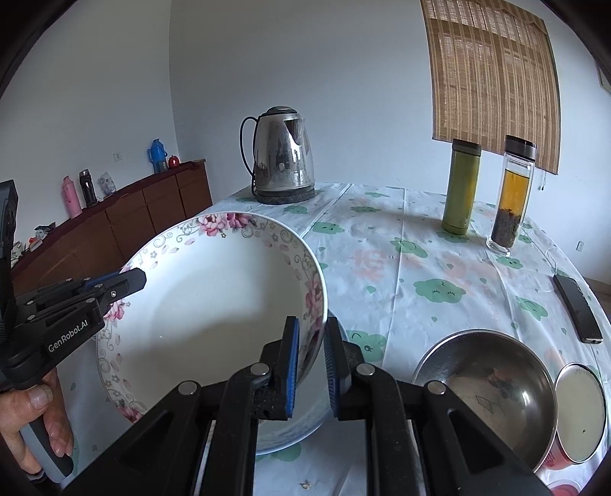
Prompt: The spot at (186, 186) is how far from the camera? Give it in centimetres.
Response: It's 201.0 cm away.

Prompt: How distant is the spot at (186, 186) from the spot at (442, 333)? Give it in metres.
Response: I'd say 2.395 m.

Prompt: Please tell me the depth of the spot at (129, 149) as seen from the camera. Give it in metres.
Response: Estimated at 1.624 m.

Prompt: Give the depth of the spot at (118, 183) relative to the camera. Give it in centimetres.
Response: Approximately 162.4 cm.

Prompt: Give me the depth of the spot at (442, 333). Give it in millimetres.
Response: Maybe 213 mm.

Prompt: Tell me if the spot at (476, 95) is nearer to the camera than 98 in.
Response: Yes.

